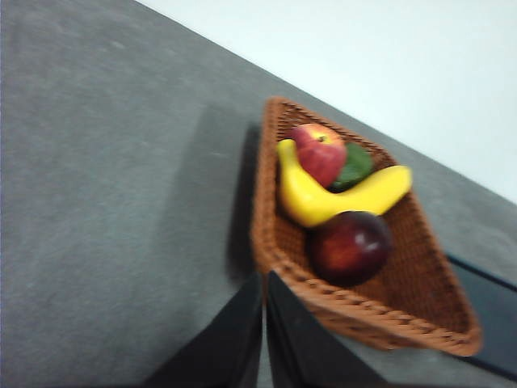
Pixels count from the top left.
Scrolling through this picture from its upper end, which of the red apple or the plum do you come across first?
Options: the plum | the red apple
the red apple

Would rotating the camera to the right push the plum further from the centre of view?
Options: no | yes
no

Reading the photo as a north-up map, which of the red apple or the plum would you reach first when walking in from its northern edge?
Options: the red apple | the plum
the red apple

